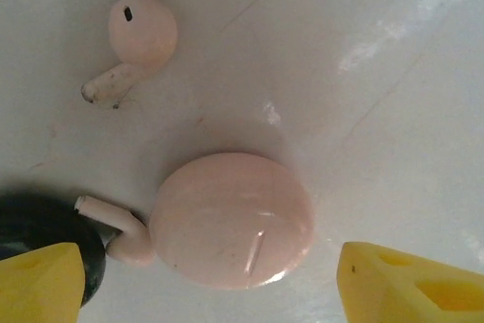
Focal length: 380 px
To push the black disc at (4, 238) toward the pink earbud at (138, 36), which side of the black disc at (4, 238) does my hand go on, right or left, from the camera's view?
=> Left.
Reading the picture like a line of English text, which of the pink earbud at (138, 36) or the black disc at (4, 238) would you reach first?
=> The black disc.
